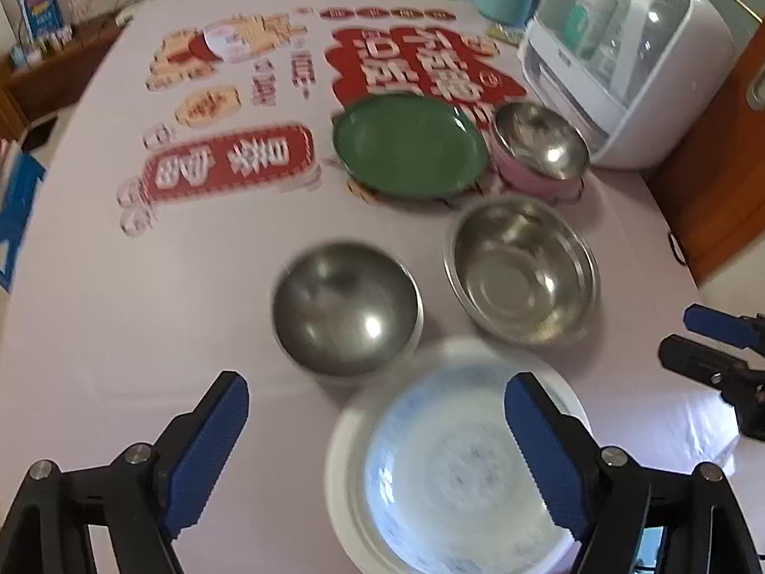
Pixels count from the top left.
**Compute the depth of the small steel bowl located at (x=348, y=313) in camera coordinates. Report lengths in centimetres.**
29.8 cm

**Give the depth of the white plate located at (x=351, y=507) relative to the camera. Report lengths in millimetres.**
252 mm

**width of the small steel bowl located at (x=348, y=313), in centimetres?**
10.7 cm

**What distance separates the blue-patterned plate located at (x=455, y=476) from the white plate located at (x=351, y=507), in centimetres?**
8.7 cm

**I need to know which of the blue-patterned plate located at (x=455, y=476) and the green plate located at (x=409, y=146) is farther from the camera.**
the green plate

